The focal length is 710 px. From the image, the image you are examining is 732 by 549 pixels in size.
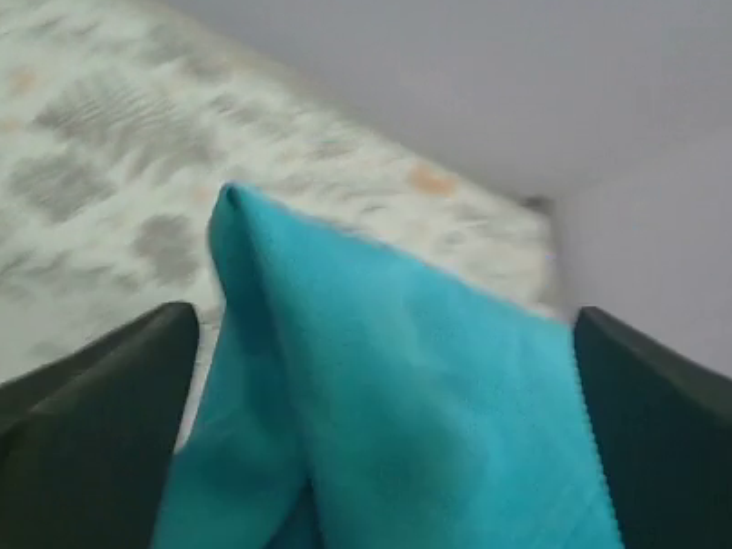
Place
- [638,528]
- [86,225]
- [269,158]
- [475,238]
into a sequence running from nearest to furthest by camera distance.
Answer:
[638,528]
[86,225]
[269,158]
[475,238]

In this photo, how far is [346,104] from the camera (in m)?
0.754

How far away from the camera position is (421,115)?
790mm

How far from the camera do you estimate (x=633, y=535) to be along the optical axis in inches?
4.52

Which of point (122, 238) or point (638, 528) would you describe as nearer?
point (638, 528)

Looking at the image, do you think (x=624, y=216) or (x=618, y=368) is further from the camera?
(x=624, y=216)

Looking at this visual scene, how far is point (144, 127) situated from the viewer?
0.564m

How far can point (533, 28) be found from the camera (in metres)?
0.671

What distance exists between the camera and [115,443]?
0.364 feet

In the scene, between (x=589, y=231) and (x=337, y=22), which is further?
(x=589, y=231)

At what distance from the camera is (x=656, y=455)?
0.340 feet

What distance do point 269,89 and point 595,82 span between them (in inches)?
13.75

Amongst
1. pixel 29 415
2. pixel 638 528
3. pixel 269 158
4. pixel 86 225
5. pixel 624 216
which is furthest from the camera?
pixel 624 216

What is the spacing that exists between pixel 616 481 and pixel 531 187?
0.867 metres

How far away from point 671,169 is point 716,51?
0.674 feet

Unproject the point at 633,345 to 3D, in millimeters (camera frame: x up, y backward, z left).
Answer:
(-12, -117, -44)

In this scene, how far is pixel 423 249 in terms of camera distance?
2.504 ft

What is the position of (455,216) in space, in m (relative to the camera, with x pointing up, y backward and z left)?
(0.068, -0.826, -0.105)

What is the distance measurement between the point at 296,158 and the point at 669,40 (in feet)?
1.294

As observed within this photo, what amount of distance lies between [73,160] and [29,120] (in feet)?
0.129

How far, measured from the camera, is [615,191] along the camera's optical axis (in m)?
0.950

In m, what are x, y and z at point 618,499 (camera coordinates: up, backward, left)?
(-0.038, -0.122, -0.043)

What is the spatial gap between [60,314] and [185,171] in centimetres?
16.3
